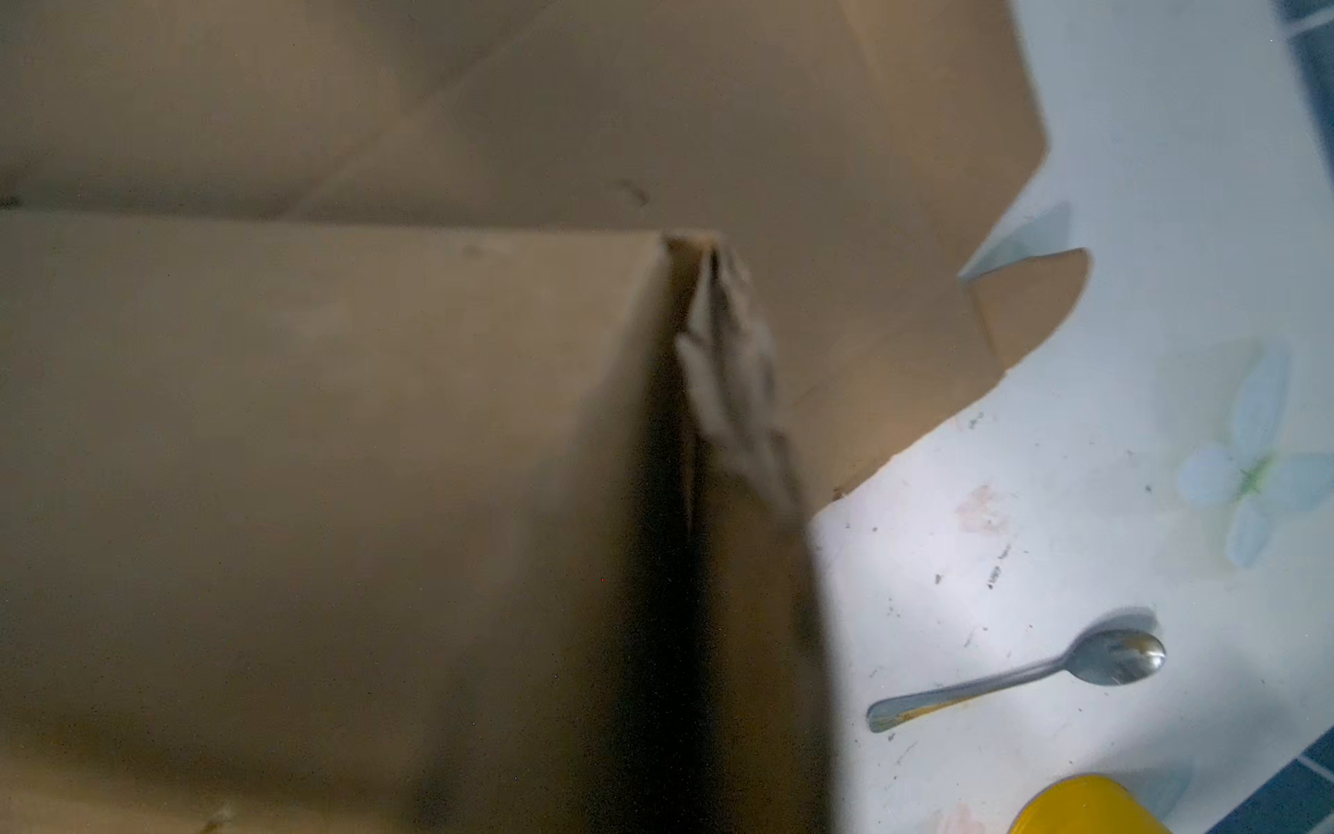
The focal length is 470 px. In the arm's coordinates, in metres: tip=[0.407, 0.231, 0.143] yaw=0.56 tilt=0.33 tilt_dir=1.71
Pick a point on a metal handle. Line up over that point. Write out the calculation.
Metal handle: at (891, 710)
Going straight down, the gripper lands at: (636, 512)
Gap right in the picture ≈ 0.136 m
Gap up in the picture ≈ -0.114 m
Picture right, in the arm's axes = (cos(yaw), sin(yaw)) = (cos(0.56), sin(0.56)) = (0.847, 0.531)
Picture up, in the arm's axes = (-sin(yaw), cos(yaw)) = (-0.531, 0.847)
Move = gap right × picture right + gap up × picture up = 0.136 × (0.847, 0.531) + (-0.114) × (-0.531, 0.847) = (0.176, -0.024) m
Goal = tip + move = (0.407, 0.231) + (0.176, -0.024) = (0.583, 0.207) m
Length of the move = √(0.176² + (-0.024)²) = 0.178 m
Lined up before moving (within 0.02 m)? 0.178 ≥ 0.02, so no
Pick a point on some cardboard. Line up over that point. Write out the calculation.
Cardboard: at (836, 131)
Going straight down, the gripper lands at: (636, 512)
Gap right in the picture ≈ 0.079 m
Gap up in the picture ≈ 0.144 m
Picture right, in the arm's axes = (cos(yaw), sin(yaw)) = (cos(0.56), sin(0.56)) = (0.847, 0.531)
Picture up, in the arm's axes = (-sin(yaw), cos(yaw)) = (-0.531, 0.847)
Move = gap right × picture right + gap up × picture up = 0.079 × (0.847, 0.531) + 0.144 × (-0.531, 0.847) = (-0.010, 0.164) m
Goal = tip + move = (0.407, 0.231) + (-0.010, 0.164) = (0.397, 0.395) m
Length of the move = √((-0.010)² + 0.164²) = 0.164 m
Lined up before moving (within 0.02 m)? 0.164 ≥ 0.02, so no
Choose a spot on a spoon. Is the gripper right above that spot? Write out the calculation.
Spoon: at (1109, 655)
Going straight down, the gripper lands at: (636, 512)
Gap right in the picture ≈ 0.255 m
Gap up in the picture ≈ -0.087 m
Picture right, in the arm's axes = (cos(yaw), sin(yaw)) = (cos(0.56), sin(0.56)) = (0.847, 0.531)
Picture up, in the arm's axes = (-sin(yaw), cos(yaw)) = (-0.531, 0.847)
Move = gap right × picture right + gap up × picture up = 0.255 × (0.847, 0.531) + (-0.087) × (-0.531, 0.847) = (0.262, 0.062) m
Goal = tip + move = (0.407, 0.231) + (0.262, 0.062) = (0.669, 0.293) m
Length of the move = √(0.262² + 0.062²) = 0.269 m
Lined up (within 0.02 m)? 0.269 ≥ 0.02, so no
